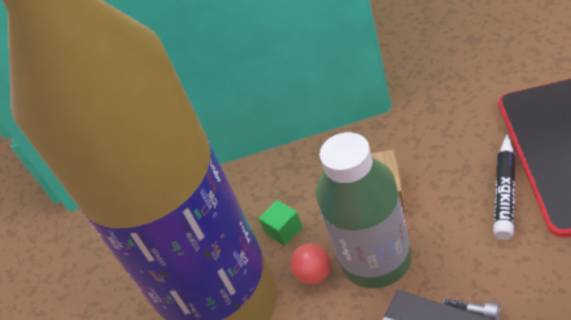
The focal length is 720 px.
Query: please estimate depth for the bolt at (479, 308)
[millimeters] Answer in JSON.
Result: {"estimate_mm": 477}
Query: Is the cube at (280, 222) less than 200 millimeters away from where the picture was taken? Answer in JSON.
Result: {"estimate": false}
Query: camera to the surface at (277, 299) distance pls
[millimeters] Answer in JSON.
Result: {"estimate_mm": 531}
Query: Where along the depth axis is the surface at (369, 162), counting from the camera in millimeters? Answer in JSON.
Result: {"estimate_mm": 449}
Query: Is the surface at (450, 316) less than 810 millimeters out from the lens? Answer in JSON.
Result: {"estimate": true}
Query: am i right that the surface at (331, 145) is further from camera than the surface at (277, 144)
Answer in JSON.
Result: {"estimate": false}
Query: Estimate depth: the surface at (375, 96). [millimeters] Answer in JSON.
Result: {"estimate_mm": 614}
